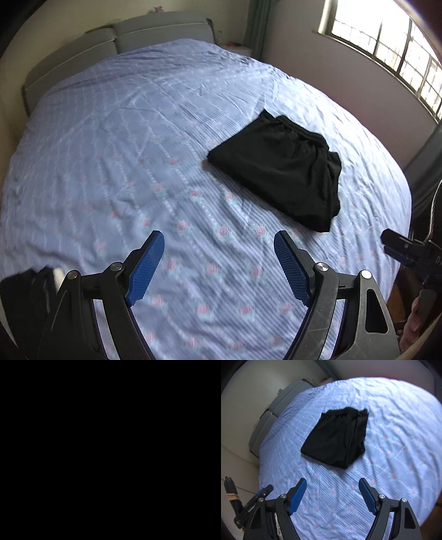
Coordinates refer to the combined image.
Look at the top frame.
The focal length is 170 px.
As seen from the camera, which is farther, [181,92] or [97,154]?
[181,92]

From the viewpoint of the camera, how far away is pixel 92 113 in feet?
1.436

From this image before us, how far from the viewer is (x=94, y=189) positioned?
11.15 inches

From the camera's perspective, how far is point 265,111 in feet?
1.453

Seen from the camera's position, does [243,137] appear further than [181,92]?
No

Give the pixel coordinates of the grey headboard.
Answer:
[116, 42]

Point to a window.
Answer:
(394, 39)

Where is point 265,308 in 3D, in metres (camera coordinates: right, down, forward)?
(0.071, 0.182, 0.204)

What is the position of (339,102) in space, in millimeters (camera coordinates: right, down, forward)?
(1147, -805, 1156)

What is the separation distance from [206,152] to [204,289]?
0.262 meters

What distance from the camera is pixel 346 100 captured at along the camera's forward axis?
108.2 centimetres

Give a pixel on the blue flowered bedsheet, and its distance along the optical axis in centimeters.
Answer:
(138, 155), 33.8 centimeters

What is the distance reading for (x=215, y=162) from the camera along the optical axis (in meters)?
0.330

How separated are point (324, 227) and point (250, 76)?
2.326 ft

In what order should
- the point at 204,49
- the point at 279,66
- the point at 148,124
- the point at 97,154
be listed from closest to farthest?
the point at 97,154
the point at 148,124
the point at 204,49
the point at 279,66

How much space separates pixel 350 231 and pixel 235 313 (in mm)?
288

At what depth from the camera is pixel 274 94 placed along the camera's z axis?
56.4 cm

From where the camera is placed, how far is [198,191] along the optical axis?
0.995ft

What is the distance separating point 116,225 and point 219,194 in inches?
7.64

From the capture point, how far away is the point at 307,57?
1.136m
